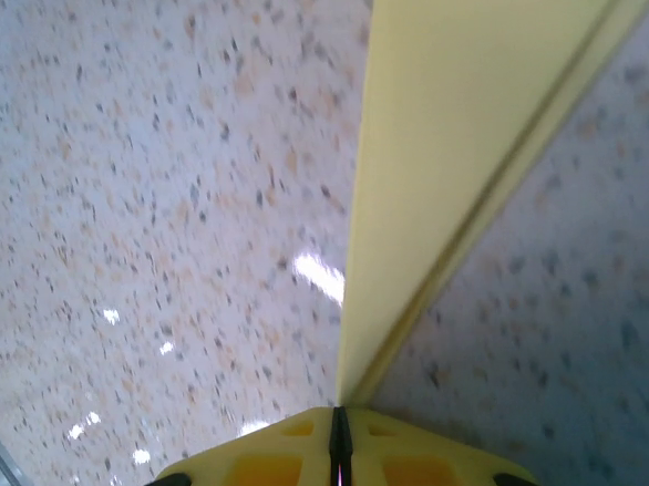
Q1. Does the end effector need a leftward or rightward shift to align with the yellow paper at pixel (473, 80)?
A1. Right.

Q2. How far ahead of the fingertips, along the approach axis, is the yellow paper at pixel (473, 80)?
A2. 6 millimeters.

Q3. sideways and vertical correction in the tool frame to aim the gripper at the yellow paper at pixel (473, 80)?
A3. 21 millimeters right, then 69 millimeters up.

